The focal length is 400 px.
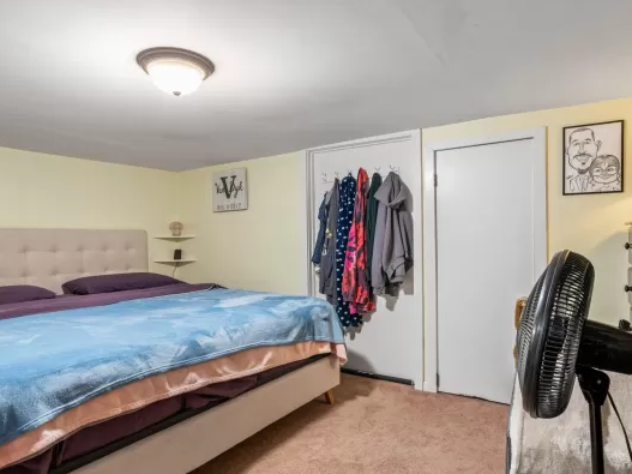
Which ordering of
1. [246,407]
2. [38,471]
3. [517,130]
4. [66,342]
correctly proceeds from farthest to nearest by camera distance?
[517,130] → [246,407] → [66,342] → [38,471]

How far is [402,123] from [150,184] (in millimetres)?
2690

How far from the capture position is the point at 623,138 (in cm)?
229

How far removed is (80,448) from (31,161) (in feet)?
9.19

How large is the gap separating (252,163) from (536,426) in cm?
339

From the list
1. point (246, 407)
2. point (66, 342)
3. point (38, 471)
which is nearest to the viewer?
point (38, 471)

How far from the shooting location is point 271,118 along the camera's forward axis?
2588mm

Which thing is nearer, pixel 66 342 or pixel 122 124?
pixel 66 342

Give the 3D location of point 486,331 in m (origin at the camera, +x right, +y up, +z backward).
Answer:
(1.18, -0.66, -2.74)

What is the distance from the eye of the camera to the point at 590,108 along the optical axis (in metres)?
2.39

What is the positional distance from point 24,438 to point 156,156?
2.84m

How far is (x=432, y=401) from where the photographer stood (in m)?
2.76

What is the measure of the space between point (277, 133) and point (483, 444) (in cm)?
239

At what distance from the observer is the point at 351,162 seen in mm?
3349

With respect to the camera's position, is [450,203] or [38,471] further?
[450,203]

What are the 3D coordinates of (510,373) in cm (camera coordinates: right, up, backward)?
(132, -93, -267)

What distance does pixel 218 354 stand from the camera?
1853mm

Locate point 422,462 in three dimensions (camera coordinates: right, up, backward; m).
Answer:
(0.54, -1.14, -1.99)

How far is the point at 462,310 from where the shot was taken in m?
2.83

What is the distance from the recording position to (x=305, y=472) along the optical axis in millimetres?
1912

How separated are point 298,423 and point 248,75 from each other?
2.00 meters

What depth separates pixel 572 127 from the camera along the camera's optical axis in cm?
242
